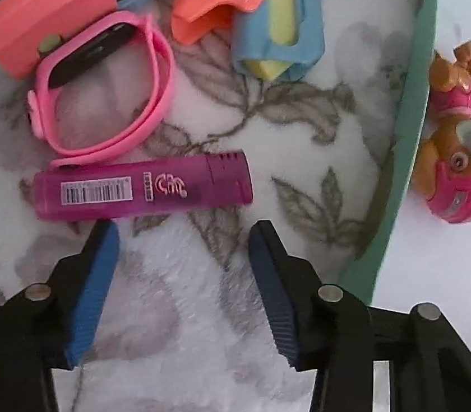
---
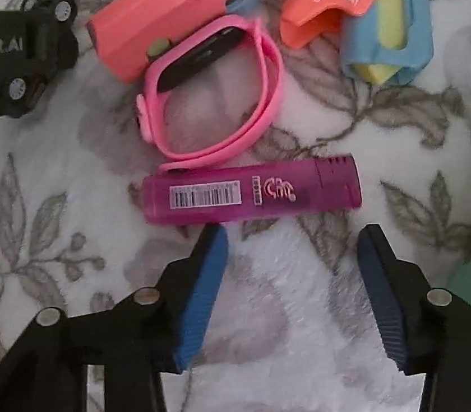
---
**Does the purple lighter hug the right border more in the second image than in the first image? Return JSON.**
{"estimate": "yes"}

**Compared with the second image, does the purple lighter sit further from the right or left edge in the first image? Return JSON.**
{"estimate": "right"}

